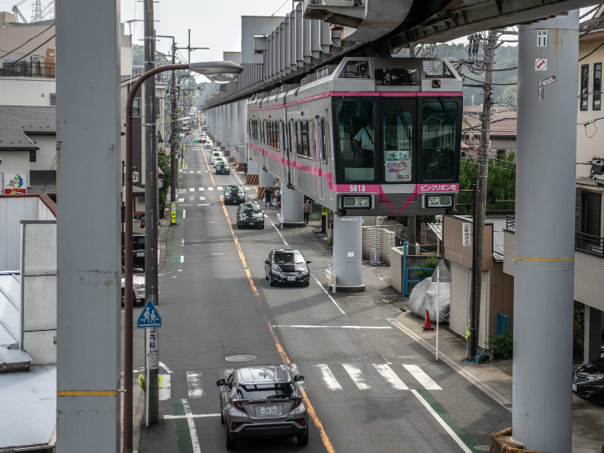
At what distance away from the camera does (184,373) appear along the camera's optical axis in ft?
74.6

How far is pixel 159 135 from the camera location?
2725 inches

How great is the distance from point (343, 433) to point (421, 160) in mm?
6791

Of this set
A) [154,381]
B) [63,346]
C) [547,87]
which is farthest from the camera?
[154,381]

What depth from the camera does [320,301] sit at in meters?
33.4

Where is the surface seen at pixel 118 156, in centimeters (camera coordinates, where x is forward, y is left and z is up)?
(645, 150, 58)

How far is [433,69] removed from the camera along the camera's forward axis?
47.6 feet

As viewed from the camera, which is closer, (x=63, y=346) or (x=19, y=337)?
(x=63, y=346)

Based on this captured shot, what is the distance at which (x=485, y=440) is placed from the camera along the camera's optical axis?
56.5ft

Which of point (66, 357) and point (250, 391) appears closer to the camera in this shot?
point (66, 357)

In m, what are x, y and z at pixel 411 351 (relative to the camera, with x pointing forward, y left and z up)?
(25.41, -3.61, -4.14)

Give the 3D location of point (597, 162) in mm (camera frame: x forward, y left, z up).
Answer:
(19090, -7412, 1594)

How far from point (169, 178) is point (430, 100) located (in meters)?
58.2

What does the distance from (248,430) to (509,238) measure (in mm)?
10731

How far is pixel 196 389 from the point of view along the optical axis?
21.2m

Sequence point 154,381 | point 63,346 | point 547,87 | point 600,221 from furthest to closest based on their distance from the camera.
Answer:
1. point 600,221
2. point 154,381
3. point 547,87
4. point 63,346

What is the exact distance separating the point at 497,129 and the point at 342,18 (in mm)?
50809

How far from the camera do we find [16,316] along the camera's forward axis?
16873 millimetres

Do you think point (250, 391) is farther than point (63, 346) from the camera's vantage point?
Yes

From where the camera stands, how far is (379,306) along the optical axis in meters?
32.8

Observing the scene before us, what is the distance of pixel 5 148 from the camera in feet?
127

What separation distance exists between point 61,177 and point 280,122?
17271 mm

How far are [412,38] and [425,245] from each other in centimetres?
3075
